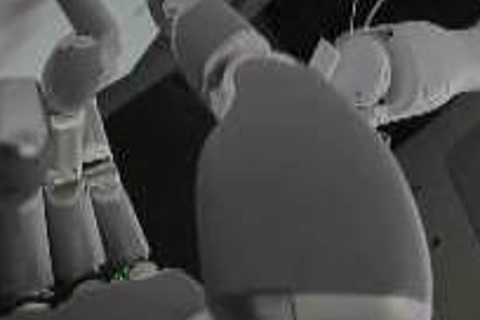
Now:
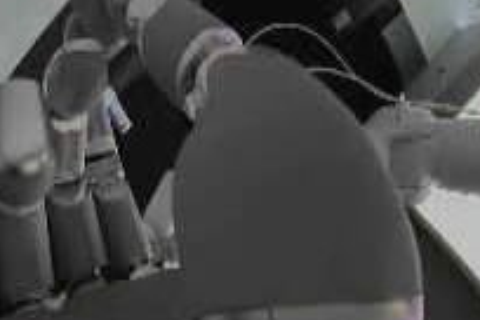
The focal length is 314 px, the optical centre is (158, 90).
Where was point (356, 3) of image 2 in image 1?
out of view
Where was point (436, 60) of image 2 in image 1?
out of view
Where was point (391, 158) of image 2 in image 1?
out of view
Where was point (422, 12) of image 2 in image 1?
out of view
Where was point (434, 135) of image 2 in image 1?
out of view
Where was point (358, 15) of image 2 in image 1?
out of view
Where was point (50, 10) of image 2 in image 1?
out of view
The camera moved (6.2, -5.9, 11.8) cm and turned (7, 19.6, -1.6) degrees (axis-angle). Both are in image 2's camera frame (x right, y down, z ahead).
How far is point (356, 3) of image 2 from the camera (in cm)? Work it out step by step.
In image 1: out of view, so can't triangulate
Depth by eye ≈ 98.9 cm
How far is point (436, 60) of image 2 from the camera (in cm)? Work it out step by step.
In image 1: out of view, so can't triangulate
Depth by eye ≈ 242.9 cm
